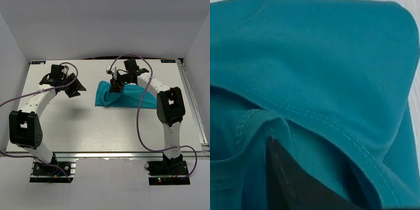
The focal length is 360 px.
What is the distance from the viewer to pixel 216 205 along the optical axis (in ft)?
0.522

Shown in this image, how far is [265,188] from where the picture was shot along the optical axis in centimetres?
17.1

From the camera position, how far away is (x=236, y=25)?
0.204 m

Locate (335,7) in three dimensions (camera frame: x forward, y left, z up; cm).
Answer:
(21.5, -1.1, 5.7)

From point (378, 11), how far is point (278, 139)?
100 millimetres

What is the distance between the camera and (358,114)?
0.670ft

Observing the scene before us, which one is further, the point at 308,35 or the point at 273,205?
the point at 308,35

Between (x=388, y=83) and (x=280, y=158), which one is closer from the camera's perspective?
(x=280, y=158)

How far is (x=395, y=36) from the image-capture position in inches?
8.53

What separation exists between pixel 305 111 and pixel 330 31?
55 mm

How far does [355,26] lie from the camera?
212mm

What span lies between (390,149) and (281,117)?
0.091 meters

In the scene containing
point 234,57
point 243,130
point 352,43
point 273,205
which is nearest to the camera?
point 273,205

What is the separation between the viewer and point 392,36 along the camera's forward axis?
0.709ft

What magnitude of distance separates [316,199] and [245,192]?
0.297ft

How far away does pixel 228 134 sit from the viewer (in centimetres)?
16.3

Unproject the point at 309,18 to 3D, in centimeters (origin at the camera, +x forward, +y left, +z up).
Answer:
(21.0, 0.4, 5.0)

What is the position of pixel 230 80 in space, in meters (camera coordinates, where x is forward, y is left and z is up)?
(0.176, 0.043, 0.013)

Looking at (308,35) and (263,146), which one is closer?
(263,146)

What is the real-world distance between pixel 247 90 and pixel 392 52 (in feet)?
0.293

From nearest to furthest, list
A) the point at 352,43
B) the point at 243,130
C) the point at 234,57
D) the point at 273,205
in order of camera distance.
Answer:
the point at 273,205 → the point at 243,130 → the point at 234,57 → the point at 352,43

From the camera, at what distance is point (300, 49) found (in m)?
0.199
